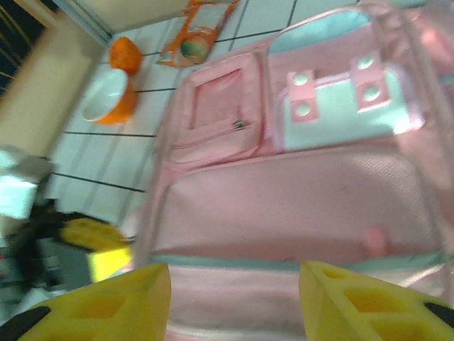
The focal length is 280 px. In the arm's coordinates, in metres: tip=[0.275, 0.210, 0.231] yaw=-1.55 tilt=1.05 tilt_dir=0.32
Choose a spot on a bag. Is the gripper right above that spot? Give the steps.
Bag: pixel (305, 147)
Spot straight below the gripper: (317, 302)
Offset right in the image ≈ 0.010 m (measured parallel to the ground, though from here the point appears left of the landing spot)
Offset up in the image ≈ 0.125 m
Image right, in the arm's axes = (cos(yaw), sin(yaw)) = (cos(-1.55), sin(-1.55)) = (0.021, -1.000)
Image up, in the arm's axes = (-sin(yaw), cos(yaw)) = (1.000, 0.021)
Move = offset right × image right + offset up × image up = 0.010 × (0.021, -1.000) + 0.125 × (1.000, 0.021) = (0.125, -0.007) m
Goal = tip + move = (0.275, 0.210) + (0.125, -0.007) = (0.400, 0.203) m
Length of the move = √(0.125² + (-0.007)²) = 0.125 m
Lined up (within 0.02 m)? 0.125 ≥ 0.02, so no
